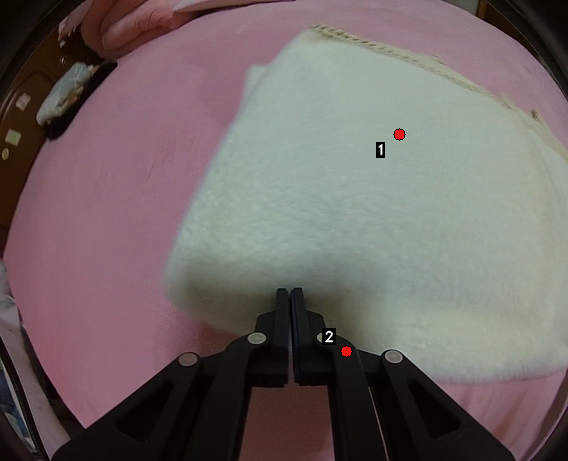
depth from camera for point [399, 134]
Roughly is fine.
14 centimetres.
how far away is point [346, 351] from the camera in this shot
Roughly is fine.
7 centimetres.
